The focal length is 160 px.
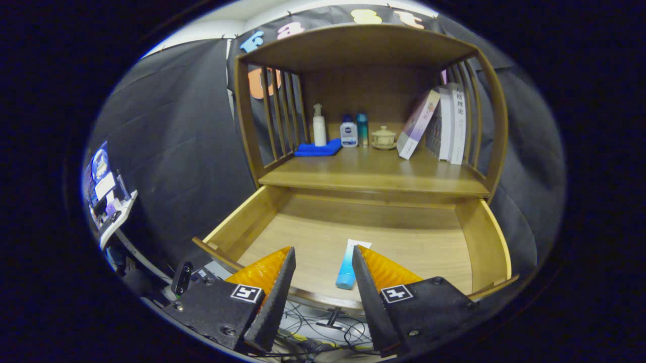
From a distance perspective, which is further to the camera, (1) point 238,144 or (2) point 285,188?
(1) point 238,144

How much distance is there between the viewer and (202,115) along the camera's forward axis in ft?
2.530

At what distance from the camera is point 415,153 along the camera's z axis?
0.465 m

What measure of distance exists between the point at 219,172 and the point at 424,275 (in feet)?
4.180

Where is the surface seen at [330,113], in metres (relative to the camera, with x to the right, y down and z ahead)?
(0.012, -0.309, 0.564)

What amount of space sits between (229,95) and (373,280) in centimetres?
142.6

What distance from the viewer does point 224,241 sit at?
248 mm

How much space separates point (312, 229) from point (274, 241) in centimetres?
9.4

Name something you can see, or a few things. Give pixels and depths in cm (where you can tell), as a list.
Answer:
- blue tube (348,266)
- tabletop (373,174): 34.3 cm
- open drawer (484,237)

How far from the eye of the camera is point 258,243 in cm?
32.2

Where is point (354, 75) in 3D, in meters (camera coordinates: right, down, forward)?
(0.096, -0.454, 0.455)

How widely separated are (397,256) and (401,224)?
0.101 metres

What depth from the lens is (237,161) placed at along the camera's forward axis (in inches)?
42.95

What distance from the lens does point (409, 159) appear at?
1.346ft

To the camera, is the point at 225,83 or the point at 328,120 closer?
the point at 328,120

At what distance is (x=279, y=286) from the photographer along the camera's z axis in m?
0.076

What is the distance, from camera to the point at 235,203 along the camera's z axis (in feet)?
3.769

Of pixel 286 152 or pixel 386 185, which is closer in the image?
pixel 386 185
